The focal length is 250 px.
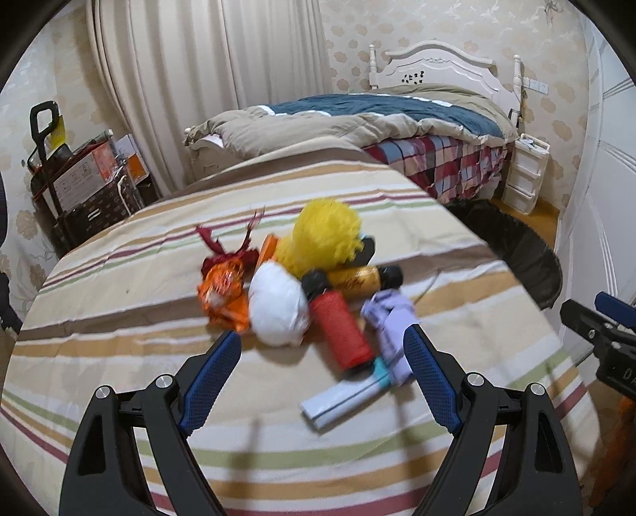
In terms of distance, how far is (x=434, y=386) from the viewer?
7.6 centimetres

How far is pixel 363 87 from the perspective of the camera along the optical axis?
213.3 cm

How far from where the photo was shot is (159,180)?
59.30 inches

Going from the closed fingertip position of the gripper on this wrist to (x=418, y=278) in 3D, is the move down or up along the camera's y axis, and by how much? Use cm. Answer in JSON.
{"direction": "up", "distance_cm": 2.5}

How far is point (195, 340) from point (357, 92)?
2.883m

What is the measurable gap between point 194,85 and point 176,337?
6.620ft

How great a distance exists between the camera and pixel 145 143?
129.6 cm

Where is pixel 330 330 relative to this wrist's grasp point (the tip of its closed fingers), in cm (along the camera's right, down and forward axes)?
(0.7, 0.4, 1.4)

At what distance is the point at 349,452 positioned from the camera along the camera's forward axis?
0.353ft

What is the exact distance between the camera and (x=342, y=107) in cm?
88.2

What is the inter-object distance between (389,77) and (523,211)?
5.959 ft

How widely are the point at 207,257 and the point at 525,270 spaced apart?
51.6 cm

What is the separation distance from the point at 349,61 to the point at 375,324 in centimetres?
293.0

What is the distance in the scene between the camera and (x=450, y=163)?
2.566 feet

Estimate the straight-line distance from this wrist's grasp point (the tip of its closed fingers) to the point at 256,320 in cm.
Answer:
5.0

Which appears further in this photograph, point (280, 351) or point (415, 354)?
point (280, 351)

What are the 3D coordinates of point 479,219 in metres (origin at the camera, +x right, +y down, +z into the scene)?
(0.334, -0.099, 0.424)

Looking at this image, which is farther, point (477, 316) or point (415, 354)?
point (477, 316)

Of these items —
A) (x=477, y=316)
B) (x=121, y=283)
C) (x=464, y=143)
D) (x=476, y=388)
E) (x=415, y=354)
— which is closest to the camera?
(x=476, y=388)

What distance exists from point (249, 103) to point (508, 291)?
2.193 meters

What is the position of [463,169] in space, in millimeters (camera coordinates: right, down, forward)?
(635, -431, 883)

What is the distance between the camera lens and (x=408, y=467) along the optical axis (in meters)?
0.095

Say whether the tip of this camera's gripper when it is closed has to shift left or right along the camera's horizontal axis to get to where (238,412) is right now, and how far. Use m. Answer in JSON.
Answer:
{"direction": "left", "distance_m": 0.052}

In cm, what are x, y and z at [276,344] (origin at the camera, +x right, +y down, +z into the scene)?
(-2.9, 5.3, 15.8)

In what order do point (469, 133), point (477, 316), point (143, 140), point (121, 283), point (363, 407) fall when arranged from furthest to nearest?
point (143, 140)
point (469, 133)
point (121, 283)
point (477, 316)
point (363, 407)

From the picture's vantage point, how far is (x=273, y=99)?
180.8 centimetres

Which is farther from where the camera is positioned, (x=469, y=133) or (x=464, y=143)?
(x=464, y=143)
